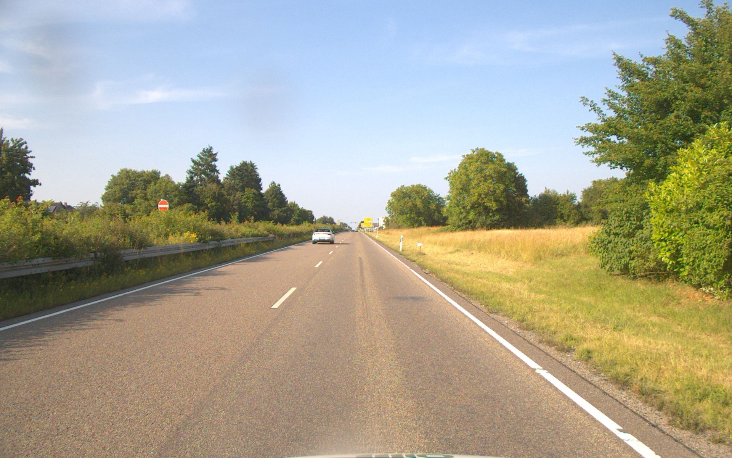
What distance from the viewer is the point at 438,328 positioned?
9648mm

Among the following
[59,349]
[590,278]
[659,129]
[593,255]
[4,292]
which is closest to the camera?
[59,349]

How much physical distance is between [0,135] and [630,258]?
45036mm

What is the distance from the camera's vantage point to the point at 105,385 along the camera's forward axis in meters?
5.88

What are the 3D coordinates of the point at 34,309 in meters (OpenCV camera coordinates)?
(-5.98, 1.42, 10.91)

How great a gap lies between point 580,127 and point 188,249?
14641 mm

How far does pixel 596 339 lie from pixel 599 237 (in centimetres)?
928

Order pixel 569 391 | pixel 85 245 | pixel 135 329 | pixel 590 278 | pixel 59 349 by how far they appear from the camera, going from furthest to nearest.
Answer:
pixel 590 278 > pixel 85 245 > pixel 135 329 > pixel 59 349 > pixel 569 391

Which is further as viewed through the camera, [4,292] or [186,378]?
[4,292]

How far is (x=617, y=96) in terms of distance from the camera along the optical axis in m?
18.0

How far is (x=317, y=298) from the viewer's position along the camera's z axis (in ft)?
44.0

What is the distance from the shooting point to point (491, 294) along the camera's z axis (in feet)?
49.4

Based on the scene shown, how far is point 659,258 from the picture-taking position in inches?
579

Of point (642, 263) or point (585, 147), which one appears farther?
point (585, 147)

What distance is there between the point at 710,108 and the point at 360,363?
42.9ft

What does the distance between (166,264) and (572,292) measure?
11.9 metres

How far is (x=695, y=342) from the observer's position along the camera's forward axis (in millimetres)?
9026

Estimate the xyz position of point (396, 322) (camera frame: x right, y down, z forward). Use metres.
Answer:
(0.40, 1.53, 10.18)

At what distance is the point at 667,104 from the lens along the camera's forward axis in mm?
16830

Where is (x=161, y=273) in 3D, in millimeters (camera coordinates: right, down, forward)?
(-6069, 1333, 17721)

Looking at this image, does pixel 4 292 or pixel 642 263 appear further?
pixel 642 263

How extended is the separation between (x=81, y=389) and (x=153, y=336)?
113 inches

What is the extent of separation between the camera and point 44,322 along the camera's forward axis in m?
9.81
